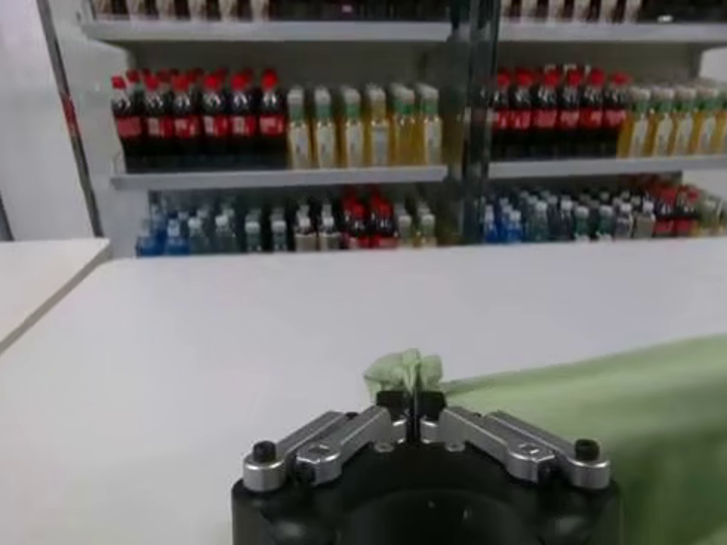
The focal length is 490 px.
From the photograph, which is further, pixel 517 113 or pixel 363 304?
pixel 517 113

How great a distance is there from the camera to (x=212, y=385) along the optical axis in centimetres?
34.8

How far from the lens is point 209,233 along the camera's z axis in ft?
4.521

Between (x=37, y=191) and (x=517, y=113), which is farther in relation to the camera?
(x=37, y=191)

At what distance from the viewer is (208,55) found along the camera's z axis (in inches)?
58.22

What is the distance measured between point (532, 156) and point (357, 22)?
595 mm

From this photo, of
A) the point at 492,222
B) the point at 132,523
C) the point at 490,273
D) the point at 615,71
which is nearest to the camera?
the point at 132,523

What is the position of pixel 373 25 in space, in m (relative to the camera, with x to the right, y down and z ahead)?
(0.027, -0.606, 1.206)

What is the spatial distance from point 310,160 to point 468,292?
934 millimetres

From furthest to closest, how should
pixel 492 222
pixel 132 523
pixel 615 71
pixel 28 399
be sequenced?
pixel 615 71, pixel 492 222, pixel 28 399, pixel 132 523

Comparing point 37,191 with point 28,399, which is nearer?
point 28,399

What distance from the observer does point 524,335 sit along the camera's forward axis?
0.403m

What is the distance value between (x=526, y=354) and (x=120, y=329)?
0.336 m

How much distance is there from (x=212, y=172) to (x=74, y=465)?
3.567 feet

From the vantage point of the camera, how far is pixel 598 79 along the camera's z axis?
1.341 metres

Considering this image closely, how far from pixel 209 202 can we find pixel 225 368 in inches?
49.01

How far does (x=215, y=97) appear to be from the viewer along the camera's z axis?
1.250 metres

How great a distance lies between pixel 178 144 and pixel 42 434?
110.1 centimetres

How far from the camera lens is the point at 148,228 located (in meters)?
1.381

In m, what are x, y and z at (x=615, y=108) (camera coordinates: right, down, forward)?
(0.713, -0.462, 1.357)

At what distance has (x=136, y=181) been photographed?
1272 millimetres

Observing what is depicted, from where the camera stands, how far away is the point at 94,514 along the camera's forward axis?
0.821ft

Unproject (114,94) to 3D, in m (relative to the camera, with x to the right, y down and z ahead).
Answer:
(-0.617, -0.443, 1.234)
